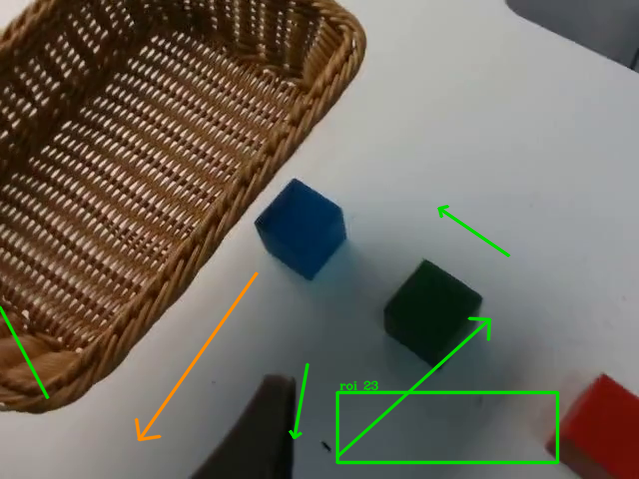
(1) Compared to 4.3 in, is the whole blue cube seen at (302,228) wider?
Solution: No.
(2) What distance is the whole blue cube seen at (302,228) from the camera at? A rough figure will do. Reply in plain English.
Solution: It's roughly 18 in from the lens.
